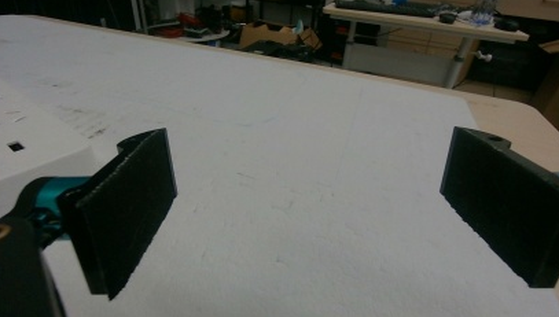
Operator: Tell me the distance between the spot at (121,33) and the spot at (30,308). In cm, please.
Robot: 58.0 cm
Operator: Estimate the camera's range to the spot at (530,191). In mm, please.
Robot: 63 mm
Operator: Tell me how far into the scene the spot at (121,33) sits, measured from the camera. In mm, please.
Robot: 515 mm
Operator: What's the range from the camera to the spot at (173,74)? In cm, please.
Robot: 36.4 cm
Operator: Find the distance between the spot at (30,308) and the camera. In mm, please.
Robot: 41 mm
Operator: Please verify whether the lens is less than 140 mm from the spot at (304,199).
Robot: No
